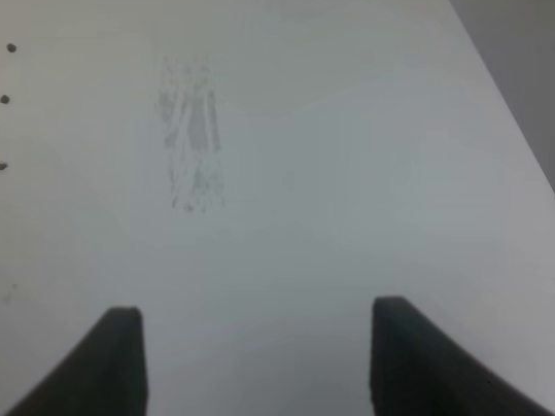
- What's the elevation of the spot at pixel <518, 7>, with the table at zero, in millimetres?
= 18
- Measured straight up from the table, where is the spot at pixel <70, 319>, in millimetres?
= 0
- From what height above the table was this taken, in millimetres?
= 350
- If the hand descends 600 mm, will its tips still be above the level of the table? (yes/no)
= No.
